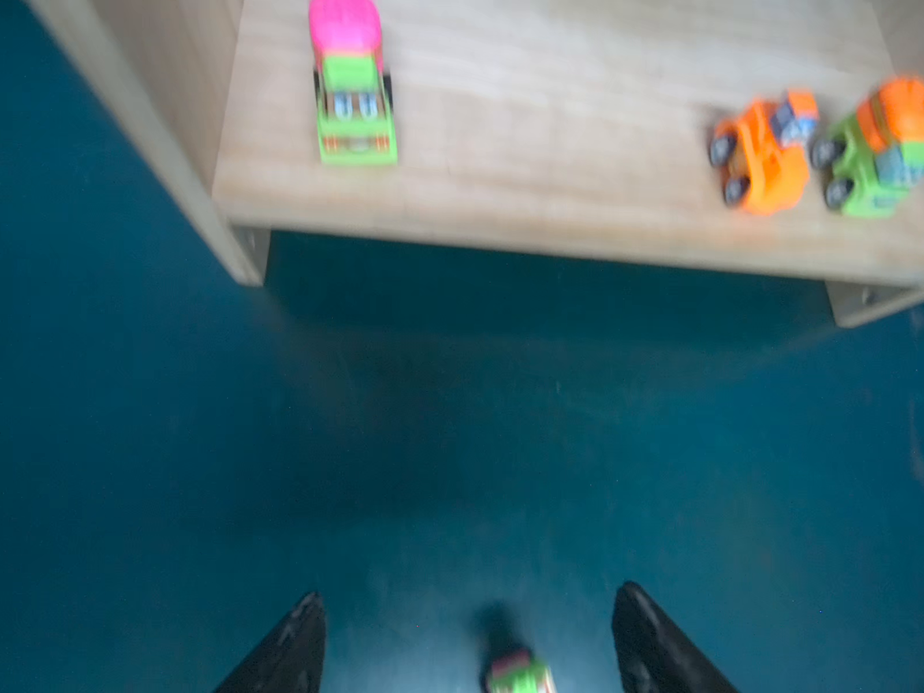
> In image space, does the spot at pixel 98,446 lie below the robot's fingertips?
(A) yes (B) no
(B) no
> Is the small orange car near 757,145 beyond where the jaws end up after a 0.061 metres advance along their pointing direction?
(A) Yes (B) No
(A) Yes
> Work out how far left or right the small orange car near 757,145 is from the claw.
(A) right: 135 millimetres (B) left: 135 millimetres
(A) right: 135 millimetres
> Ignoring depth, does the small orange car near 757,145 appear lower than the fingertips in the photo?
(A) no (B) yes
(A) no
